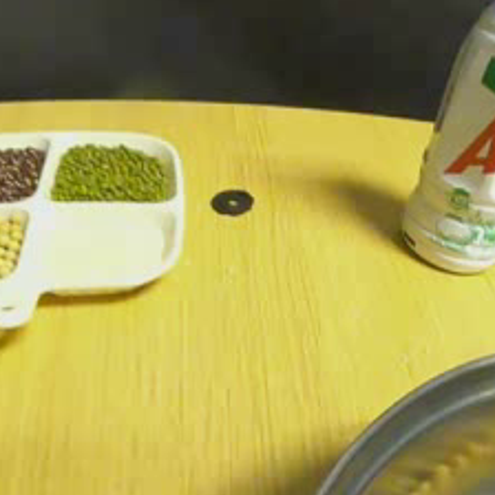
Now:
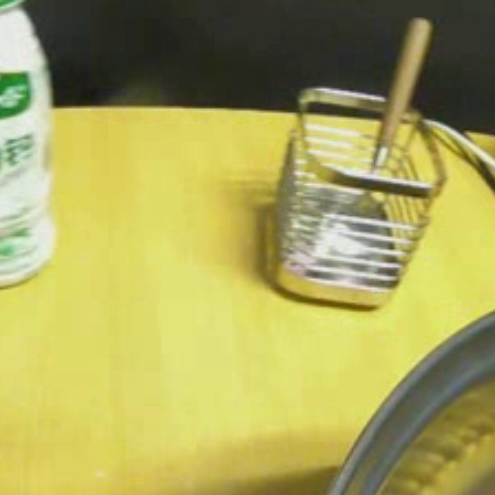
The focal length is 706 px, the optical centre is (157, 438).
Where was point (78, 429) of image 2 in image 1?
out of view
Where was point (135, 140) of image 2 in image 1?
out of view
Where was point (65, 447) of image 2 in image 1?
out of view
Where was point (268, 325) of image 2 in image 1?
out of view
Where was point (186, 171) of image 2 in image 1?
out of view
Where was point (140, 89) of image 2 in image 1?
hidden
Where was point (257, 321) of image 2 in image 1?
out of view
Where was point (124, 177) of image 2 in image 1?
out of view
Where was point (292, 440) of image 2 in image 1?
out of view
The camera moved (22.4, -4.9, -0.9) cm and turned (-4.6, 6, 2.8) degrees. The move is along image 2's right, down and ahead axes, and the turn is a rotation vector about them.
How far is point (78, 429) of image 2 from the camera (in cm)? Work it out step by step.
Same point in image 1: out of view, so can't triangulate
Estimated depth ≈ 33.6 cm
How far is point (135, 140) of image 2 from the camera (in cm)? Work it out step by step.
Same point in image 1: out of view, so can't triangulate
Estimated depth ≈ 49.0 cm
